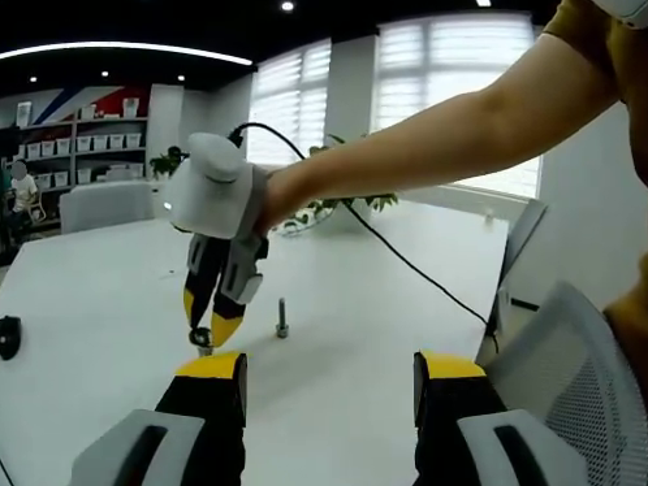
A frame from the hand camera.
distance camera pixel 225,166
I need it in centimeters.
17.5
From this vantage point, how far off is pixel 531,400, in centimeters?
22.7
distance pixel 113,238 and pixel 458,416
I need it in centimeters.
100.9
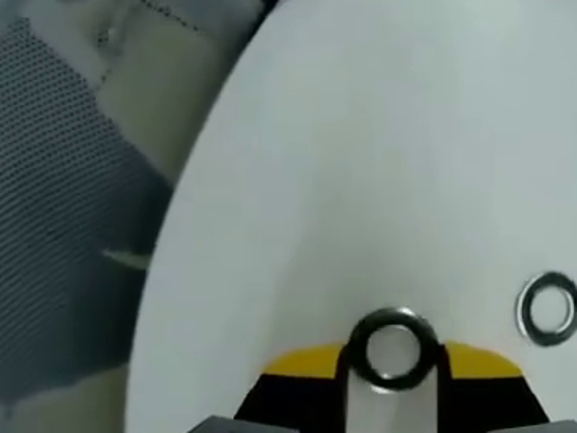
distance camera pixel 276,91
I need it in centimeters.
18.1
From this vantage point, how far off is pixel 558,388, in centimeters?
9.8
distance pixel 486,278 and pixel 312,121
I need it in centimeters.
11.5
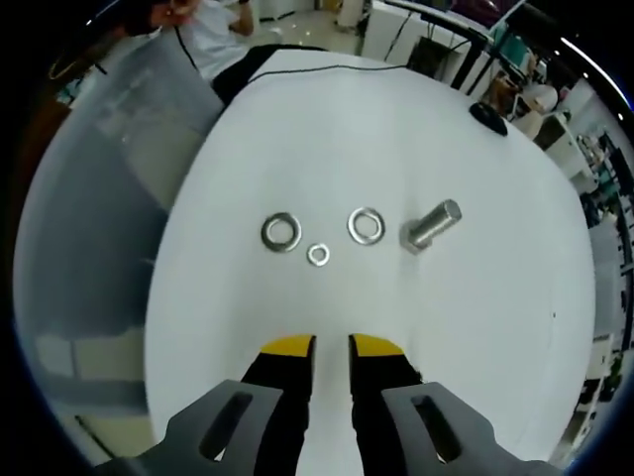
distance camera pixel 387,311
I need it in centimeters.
16.7
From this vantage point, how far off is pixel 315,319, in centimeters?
16.1
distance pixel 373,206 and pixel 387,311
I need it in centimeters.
9.8
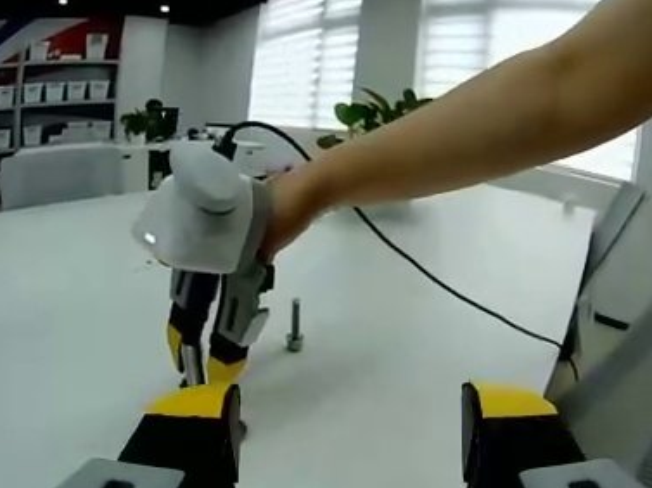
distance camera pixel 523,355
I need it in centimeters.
40.5
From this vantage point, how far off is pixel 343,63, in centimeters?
314.4
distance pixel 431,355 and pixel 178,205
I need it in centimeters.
33.1
